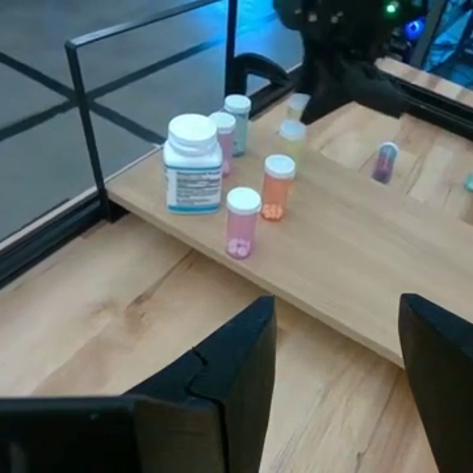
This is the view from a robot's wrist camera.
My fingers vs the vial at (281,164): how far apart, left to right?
2.6 centimetres left
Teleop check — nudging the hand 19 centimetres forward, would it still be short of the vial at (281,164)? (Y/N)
Y
